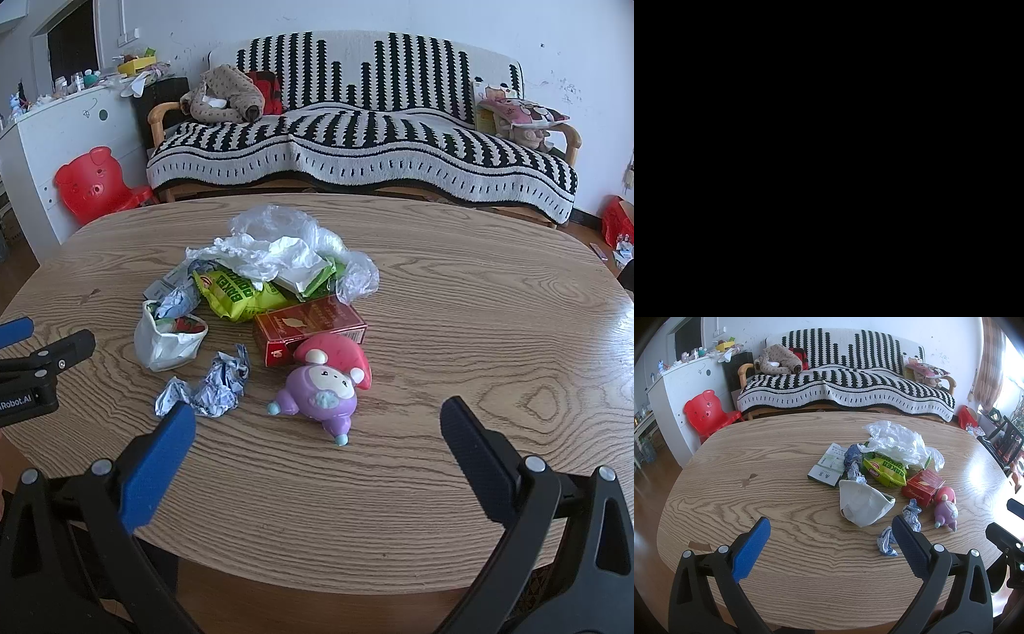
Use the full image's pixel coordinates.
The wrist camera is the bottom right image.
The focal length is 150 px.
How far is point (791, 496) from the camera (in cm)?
25.3
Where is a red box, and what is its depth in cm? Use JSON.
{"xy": [922, 485], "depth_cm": 22.5}
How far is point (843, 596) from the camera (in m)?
0.145
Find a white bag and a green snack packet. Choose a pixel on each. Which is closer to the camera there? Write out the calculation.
White bag: at (863, 503), depth ~ 18.2 cm
Green snack packet: at (887, 471), depth ~ 22.8 cm
Depths: 18.2 < 22.8
Closer: white bag
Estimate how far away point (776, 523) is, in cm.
21.8
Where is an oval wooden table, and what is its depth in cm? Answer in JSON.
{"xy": [736, 492], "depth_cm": 25.6}
